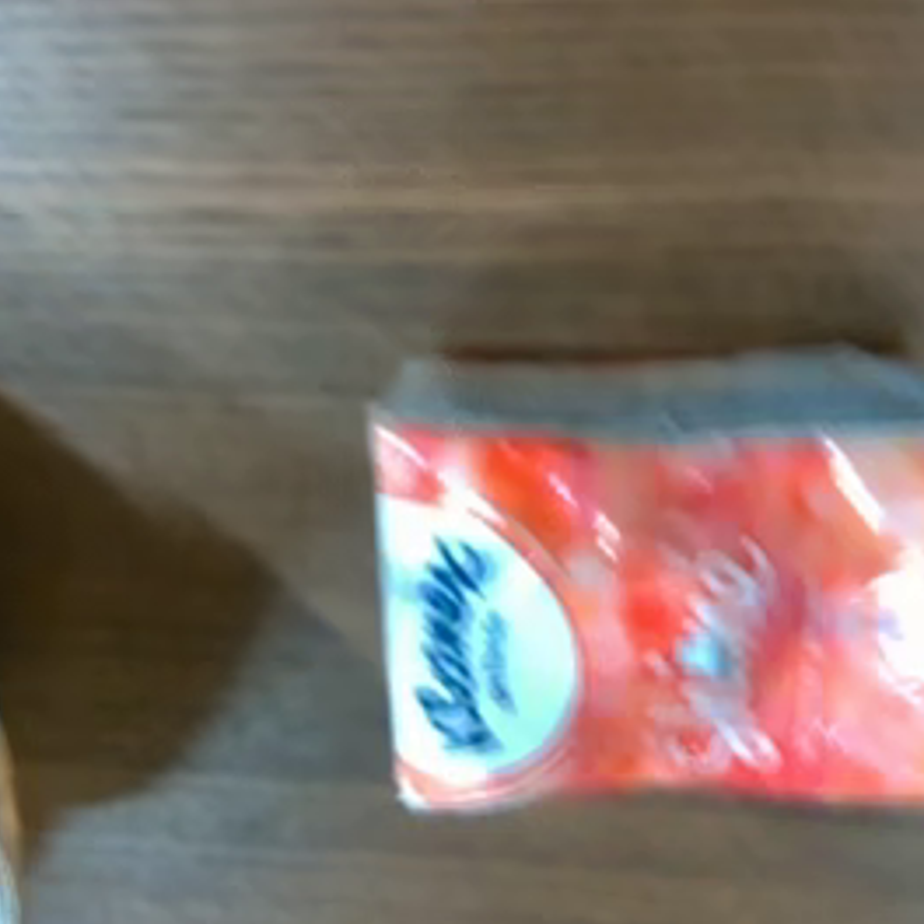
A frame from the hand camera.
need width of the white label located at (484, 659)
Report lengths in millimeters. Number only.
23
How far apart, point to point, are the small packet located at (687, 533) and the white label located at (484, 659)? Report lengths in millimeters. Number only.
29
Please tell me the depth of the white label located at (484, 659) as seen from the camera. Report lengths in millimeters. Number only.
133
